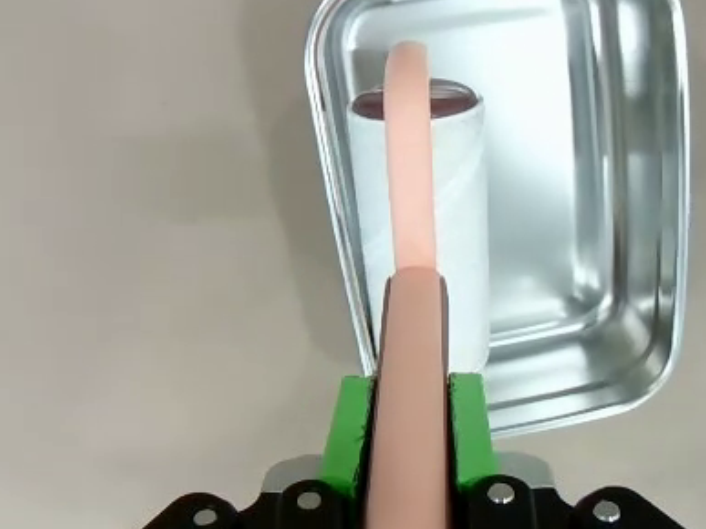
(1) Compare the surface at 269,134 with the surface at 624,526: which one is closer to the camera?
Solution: surface at 624,526
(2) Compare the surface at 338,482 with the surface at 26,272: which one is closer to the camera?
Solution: surface at 338,482
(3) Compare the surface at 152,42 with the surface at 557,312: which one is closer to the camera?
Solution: surface at 152,42
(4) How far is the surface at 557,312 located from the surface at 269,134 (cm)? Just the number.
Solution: 15.3
